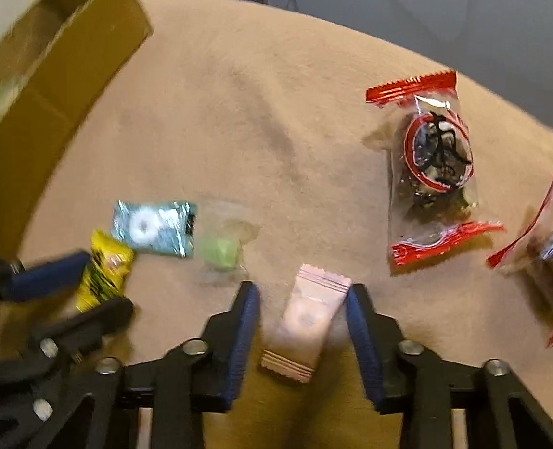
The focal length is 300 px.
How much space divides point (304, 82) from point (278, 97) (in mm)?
16

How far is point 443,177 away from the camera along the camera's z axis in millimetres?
95

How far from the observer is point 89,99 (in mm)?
151

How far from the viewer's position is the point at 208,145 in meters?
0.140

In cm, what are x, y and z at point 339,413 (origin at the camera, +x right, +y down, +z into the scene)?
(2.5, 7.9, 10.3)

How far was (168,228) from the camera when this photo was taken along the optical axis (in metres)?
0.130

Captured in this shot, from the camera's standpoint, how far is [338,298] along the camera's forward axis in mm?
112

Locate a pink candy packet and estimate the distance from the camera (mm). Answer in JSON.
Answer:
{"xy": [308, 322], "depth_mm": 112}

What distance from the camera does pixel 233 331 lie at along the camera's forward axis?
0.087 m

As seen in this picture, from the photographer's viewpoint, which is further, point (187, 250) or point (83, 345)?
point (187, 250)

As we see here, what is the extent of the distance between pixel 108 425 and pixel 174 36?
21.4 cm

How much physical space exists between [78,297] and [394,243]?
0.153 meters

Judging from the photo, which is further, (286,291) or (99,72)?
(99,72)

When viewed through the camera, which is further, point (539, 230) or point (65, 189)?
point (65, 189)

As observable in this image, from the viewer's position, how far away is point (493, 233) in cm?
11.0

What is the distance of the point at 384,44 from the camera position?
0.143 meters

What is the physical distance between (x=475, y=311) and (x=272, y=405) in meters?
0.096

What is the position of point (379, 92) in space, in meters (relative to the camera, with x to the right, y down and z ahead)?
(0.042, -0.054, 0.108)
